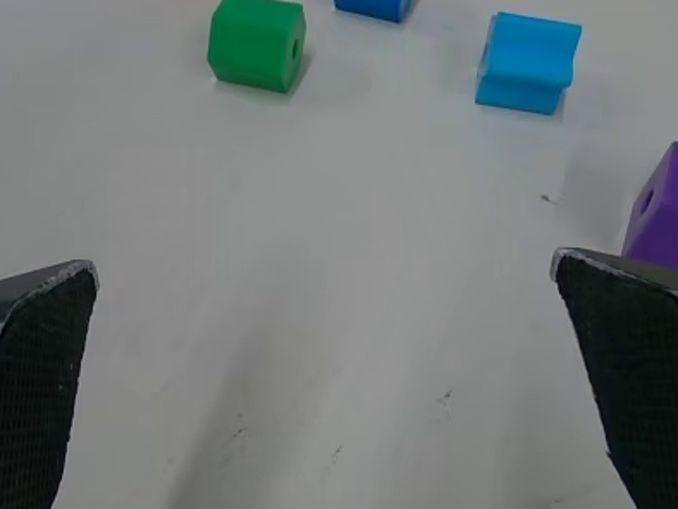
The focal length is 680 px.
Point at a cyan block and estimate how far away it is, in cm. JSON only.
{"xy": [527, 67], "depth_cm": 23.9}
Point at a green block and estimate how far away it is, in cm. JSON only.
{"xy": [255, 38], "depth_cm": 24.3}
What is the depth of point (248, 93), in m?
0.262
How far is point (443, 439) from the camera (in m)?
0.167
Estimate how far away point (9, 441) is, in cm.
7.0
